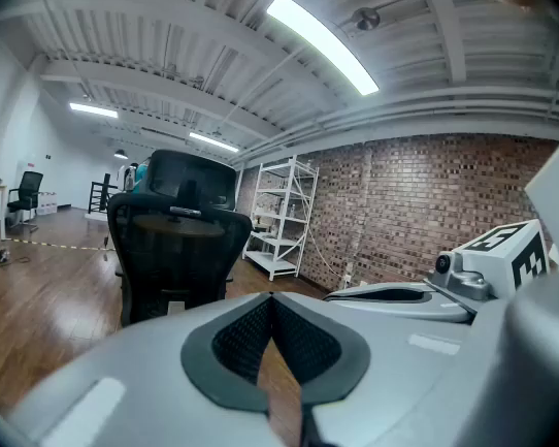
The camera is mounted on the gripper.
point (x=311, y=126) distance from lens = 95.6 in.
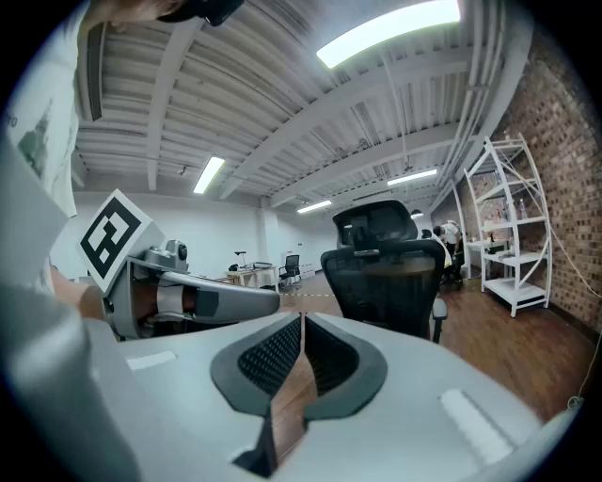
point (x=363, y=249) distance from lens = 19.5 in.
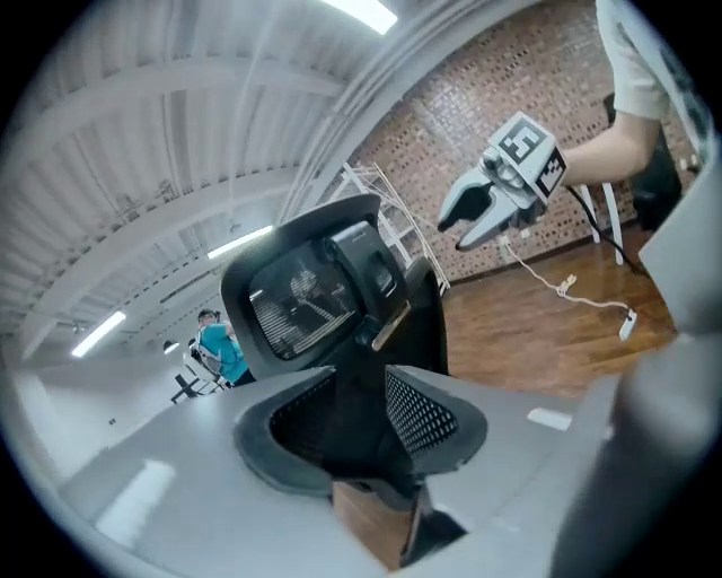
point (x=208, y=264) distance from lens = 121.1 in.
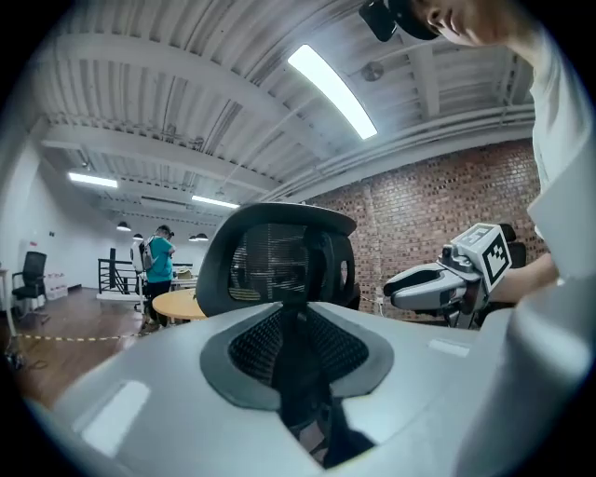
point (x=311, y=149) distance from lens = 80.3 in.
